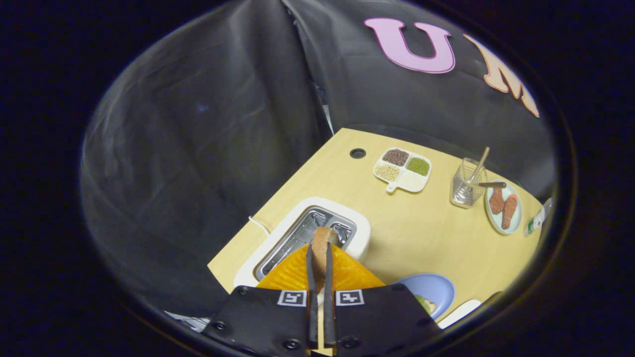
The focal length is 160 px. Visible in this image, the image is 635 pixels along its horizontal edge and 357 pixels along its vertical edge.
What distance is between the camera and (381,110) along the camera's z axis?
575 millimetres

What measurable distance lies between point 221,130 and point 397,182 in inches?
21.76

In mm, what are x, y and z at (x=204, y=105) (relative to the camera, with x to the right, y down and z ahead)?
(-350, -271, 330)

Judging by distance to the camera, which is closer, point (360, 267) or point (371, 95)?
point (360, 267)

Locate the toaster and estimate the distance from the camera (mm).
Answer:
[359,229], 191 mm

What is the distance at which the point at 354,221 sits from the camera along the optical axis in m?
0.200

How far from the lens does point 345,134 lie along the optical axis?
0.668m

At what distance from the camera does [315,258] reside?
0.400 ft

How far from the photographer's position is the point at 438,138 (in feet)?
1.679

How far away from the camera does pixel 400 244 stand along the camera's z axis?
0.310 metres

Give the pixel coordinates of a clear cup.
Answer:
(464, 191)

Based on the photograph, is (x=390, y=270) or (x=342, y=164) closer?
(x=390, y=270)

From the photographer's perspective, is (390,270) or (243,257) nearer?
(390,270)

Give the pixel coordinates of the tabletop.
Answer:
[412,233]

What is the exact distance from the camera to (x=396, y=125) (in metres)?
0.591

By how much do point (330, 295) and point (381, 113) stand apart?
699 mm

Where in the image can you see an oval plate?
[516,225]

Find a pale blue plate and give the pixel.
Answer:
(436, 287)

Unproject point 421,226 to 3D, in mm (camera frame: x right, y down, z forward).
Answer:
(237, 114, 322)

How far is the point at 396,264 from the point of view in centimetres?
28.0

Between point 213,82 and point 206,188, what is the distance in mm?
400

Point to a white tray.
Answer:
(459,312)

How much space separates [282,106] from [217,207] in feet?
1.597
